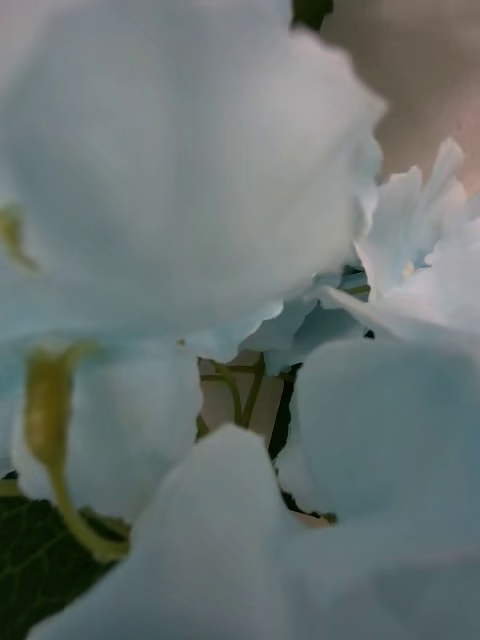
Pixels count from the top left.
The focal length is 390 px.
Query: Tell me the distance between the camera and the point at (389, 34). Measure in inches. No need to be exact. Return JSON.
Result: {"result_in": 4}
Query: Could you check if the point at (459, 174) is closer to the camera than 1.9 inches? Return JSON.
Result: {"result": false}
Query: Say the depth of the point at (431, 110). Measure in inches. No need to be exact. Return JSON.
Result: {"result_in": 4}
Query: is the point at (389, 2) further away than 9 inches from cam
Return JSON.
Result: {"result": false}
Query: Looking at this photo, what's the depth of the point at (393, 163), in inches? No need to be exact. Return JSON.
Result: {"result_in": 4}
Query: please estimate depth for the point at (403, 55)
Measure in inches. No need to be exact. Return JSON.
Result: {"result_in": 4}
